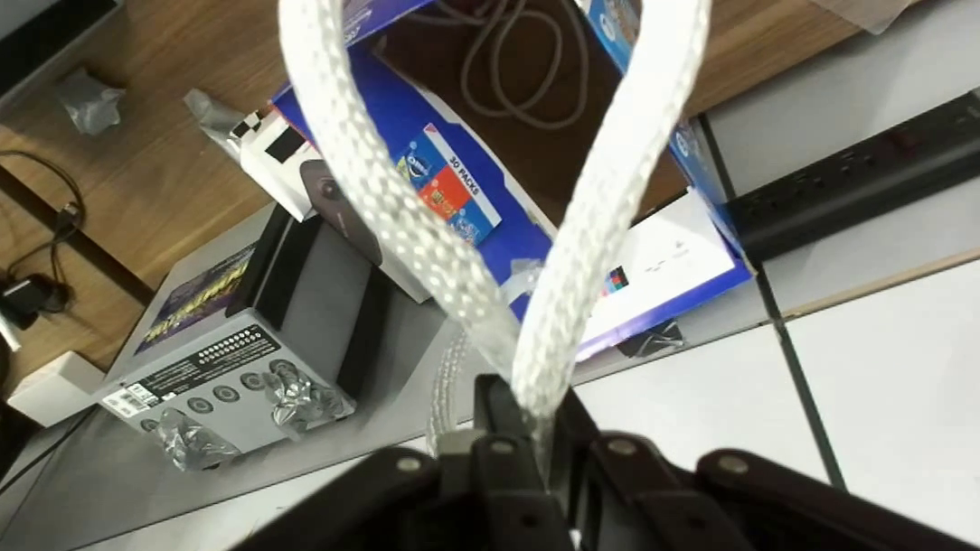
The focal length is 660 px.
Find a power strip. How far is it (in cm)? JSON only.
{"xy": [918, 159], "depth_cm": 39.6}
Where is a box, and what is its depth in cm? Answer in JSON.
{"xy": [262, 319], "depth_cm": 52.9}
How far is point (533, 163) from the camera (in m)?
0.607
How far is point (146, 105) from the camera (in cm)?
63.7
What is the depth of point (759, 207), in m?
0.452
